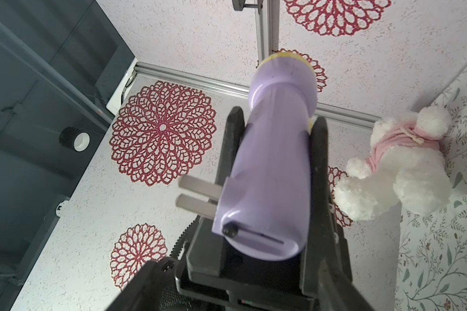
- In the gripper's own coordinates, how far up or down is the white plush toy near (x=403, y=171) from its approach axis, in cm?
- Move the gripper 15.3 cm down.
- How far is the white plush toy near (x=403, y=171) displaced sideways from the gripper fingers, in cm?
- Something like 25.9 cm right.
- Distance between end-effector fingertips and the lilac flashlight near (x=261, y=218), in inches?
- My estimate: 0.8 in.
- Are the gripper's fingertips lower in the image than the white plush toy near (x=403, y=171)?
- Yes.
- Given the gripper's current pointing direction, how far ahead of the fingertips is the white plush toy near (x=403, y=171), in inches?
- The white plush toy near (x=403, y=171): 11.1 in.
